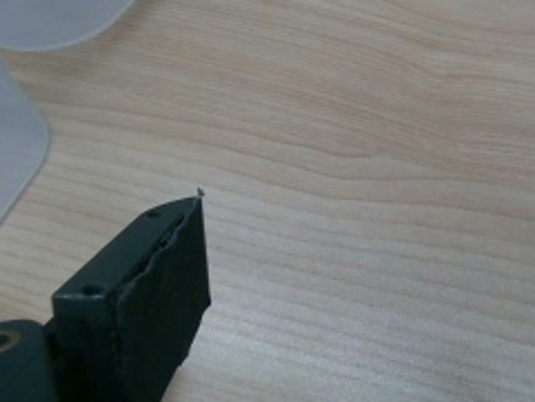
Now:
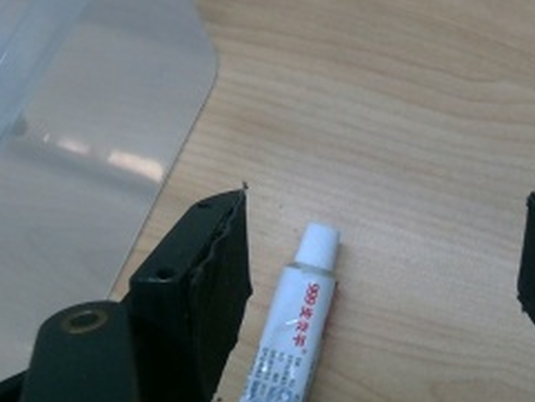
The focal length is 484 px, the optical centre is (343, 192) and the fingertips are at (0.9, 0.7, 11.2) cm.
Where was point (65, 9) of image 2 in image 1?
out of view
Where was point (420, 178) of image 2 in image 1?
[276, 273]
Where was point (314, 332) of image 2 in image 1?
out of view
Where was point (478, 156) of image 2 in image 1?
[349, 243]
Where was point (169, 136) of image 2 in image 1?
out of view
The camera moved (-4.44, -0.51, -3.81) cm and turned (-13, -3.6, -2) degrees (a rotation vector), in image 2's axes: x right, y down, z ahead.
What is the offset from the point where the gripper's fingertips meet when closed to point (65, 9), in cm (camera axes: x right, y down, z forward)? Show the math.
Match in image 1: out of view, so can't triangulate
Depth ≈ 12.1 cm
Right of the camera = (x - centre x) × depth / focal length = (65 - 343) × 12.1 / 484 = -6.9 cm
Down from the camera = (y - centre y) × depth / focal length = (9 - 192) × 12.1 / 484 = -4.6 cm
Offset = (right, down, depth) - fingertips = (-6.9, -4.6, 12.1) - (0.9, 0.7, 11.2) = (-7.8, -5.3, 0.9) cm
Would closing now pinch that exact spot? no
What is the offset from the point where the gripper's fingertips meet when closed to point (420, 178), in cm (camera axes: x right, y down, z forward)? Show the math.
Match in image 1: (276, 273)
Lens distortion: small
With the camera's turn undone = (276, 273) rotated by (13, 3.6, 2) degrees = (307, 160)
Parallax in x = 307 - 420 = -113 px
Pixels from centre = 307 - 343 = -36 px
Depth = (focal length × move right - pixels from centre × move ahead) / parallax = (484 × (-4.44) - (-36) × (-3.81)) / (-113) = (-2148.96 - 137.16) / (-113) = -2286.12 / (-113) = 20.2 cm
Right of the camera = (x - centre x) × depth / focal length = (420 - 343) × 20.2 / 484 = 3.2 cm
Down from the camera = (y - centre y) × depth / focal length = (178 - 192) × 20.2 / 484 = -0.6 cm
Offset = (right, down, depth) - fingertips = (3.2, -0.6, 20.2) - (0.9, 0.7, 11.2) = (2.3, -1.3, 9.0) cm
Would closing now pinch that exact spot? no
